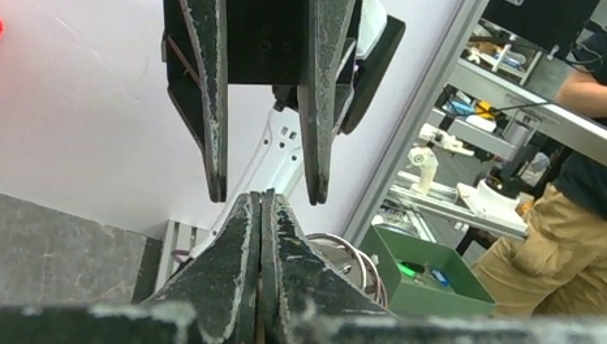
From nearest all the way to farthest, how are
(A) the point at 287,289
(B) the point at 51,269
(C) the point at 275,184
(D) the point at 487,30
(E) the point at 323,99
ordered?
(A) the point at 287,289 < (E) the point at 323,99 < (C) the point at 275,184 < (B) the point at 51,269 < (D) the point at 487,30

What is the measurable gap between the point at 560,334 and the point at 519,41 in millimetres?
1026

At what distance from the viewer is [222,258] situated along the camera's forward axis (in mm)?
100

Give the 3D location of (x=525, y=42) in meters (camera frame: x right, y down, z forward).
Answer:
(0.374, -0.221, 0.962)

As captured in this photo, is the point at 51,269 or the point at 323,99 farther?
the point at 51,269

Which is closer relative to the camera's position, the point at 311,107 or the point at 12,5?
the point at 311,107

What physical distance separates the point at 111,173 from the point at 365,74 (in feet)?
1.600

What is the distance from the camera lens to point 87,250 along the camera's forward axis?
778 mm

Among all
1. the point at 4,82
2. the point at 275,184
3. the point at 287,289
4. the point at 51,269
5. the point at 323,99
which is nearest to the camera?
the point at 287,289

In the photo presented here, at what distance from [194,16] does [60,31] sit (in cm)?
67.2

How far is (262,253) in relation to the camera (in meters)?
0.104

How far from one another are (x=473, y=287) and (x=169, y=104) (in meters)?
0.630

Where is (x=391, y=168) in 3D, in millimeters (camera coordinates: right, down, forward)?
(139, -7, 914)

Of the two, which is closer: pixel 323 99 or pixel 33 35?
pixel 323 99

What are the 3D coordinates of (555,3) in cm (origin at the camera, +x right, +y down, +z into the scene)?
(40.7, -27.5, 91.7)

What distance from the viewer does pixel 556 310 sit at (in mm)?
1750

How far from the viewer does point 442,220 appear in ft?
4.762

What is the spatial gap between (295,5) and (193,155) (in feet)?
2.194

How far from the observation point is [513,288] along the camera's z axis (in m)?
1.686

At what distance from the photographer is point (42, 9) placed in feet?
2.452

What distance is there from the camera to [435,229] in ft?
4.622

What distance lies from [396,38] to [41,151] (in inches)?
22.66

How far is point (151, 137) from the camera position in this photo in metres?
0.847
